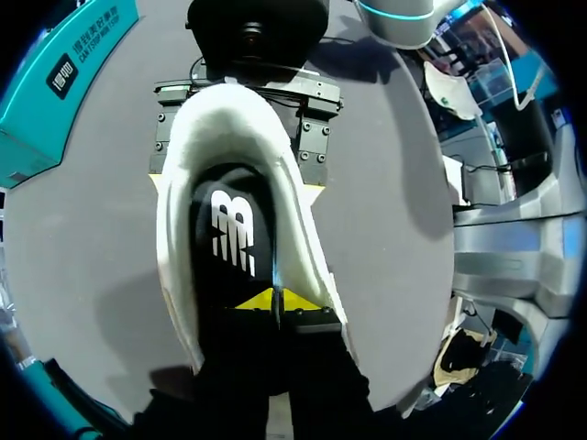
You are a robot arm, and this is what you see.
Looking at this photo, what's the depth of point [353, 141] in cm? A rough figure will do. Say it as you would aloud. Twenty-one centimetres
Looking at this photo, what's the depth of point [225, 115] in cm? A rough figure will do. Say it as you would aloud. Seven centimetres
Looking at this photo, what's the depth of point [315, 112] in cm? A rough figure will do. Say it as you would aloud. Eleven centimetres
